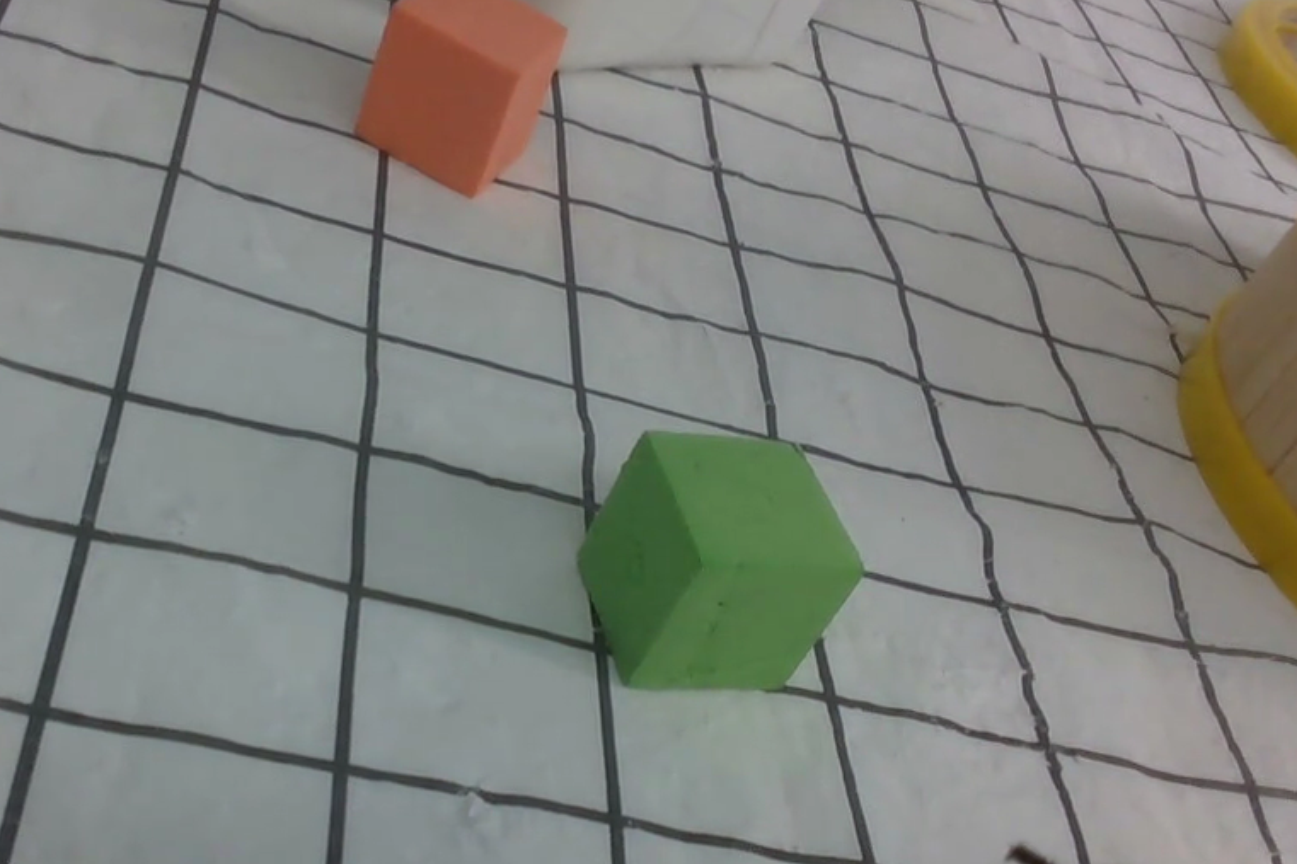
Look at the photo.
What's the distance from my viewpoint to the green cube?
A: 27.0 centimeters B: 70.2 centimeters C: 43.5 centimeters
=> A
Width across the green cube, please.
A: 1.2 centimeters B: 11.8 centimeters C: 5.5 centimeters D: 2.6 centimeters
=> C
